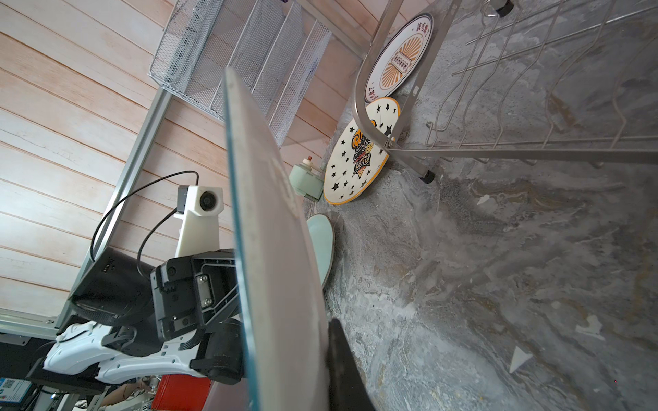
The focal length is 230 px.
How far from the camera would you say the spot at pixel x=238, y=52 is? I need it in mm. About 509 mm from the camera.
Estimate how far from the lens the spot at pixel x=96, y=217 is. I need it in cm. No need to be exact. Depth: 59 cm.
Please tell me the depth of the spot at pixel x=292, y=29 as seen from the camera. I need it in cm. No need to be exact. 55 cm.
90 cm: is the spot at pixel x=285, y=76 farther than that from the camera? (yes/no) no
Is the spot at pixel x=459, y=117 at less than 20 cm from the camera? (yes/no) no
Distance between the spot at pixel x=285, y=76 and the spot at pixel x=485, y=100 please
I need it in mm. I get 435 mm.
